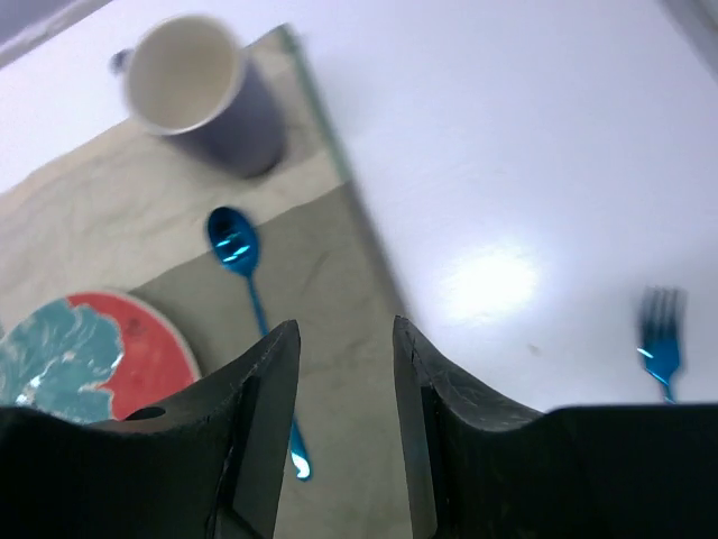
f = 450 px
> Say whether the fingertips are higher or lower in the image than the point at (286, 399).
Higher
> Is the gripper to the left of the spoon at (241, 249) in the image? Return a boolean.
False
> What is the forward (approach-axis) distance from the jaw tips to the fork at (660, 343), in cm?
6.2
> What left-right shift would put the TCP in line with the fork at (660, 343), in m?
0.194 right
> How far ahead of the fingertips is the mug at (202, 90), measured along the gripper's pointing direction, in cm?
19.2
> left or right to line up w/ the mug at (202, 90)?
left
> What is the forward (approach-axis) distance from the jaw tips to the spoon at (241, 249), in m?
0.147
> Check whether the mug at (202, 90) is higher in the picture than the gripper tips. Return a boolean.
True
